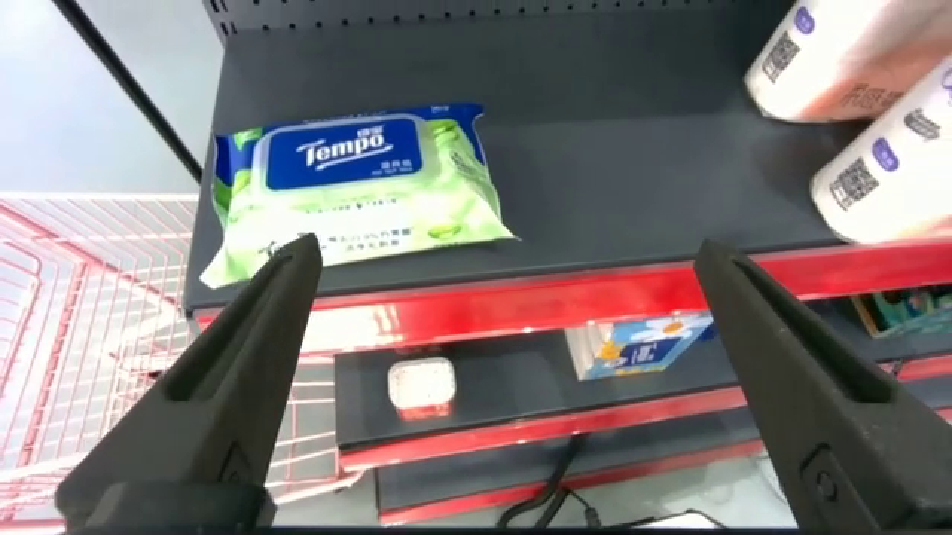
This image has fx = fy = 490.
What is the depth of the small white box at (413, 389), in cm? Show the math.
True size: about 9.0 cm
Edge pixels: (388, 393), (456, 383)
Size in the image = sqrt((456 - 388)^2 + (393 - 383)^2) = 69 px
Depth = focal length * true size / size in the image = 490 * 9.0 / 69 = 63.9 cm
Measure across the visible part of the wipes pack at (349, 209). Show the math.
True size: about 9.9 cm
Edge pixels: (334, 119), (358, 260)
Size in the image = sqrt((358 - 334)^2 + (260 - 119)^2) = 143 px
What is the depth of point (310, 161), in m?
0.310
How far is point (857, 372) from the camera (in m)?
0.082
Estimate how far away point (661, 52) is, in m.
0.472
